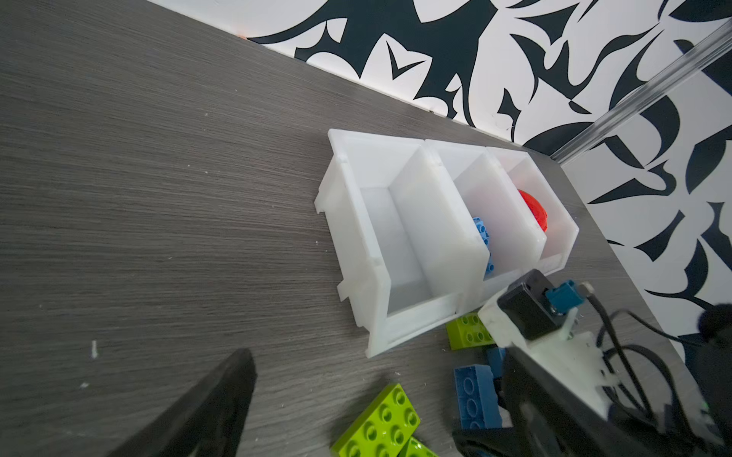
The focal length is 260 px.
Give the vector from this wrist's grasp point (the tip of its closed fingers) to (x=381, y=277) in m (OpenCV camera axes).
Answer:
(0.005, -0.011, 0.090)

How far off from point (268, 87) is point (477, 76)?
413 mm

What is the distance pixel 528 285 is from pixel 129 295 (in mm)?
278

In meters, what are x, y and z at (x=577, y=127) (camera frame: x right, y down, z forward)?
(0.555, -0.233, 0.704)

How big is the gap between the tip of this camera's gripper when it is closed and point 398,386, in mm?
141

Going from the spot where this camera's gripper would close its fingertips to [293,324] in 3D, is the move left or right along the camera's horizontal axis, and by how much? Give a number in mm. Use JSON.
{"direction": "left", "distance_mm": 68}

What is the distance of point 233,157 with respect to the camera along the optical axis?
26.6 cm

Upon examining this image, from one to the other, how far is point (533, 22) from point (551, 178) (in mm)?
362

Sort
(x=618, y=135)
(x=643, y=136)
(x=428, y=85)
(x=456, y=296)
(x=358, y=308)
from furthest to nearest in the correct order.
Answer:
(x=618, y=135) > (x=643, y=136) > (x=428, y=85) > (x=456, y=296) > (x=358, y=308)

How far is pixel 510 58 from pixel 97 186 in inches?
25.21

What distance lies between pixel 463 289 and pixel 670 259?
65.1 cm

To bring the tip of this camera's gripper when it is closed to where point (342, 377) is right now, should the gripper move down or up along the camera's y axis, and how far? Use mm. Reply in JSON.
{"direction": "down", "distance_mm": 73}

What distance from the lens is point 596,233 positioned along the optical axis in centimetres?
61.5

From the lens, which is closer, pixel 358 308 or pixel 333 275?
pixel 358 308

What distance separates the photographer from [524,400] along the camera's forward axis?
0.269ft

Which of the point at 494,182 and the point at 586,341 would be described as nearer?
the point at 586,341

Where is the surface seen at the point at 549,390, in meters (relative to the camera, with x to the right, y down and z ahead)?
(0.049, 0.045, 0.072)

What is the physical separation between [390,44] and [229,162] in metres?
0.344

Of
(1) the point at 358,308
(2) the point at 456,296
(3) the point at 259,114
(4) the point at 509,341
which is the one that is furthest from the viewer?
(3) the point at 259,114

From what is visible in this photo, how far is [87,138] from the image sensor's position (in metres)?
0.212

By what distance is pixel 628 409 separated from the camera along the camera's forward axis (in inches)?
6.23

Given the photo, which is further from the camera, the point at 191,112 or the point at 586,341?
the point at 191,112

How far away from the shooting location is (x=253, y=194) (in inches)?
10.05

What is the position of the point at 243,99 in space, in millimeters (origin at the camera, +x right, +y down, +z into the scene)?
(-161, -134, 310)

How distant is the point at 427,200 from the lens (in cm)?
28.2

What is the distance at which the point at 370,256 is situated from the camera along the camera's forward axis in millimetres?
188

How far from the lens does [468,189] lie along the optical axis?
14.17 inches
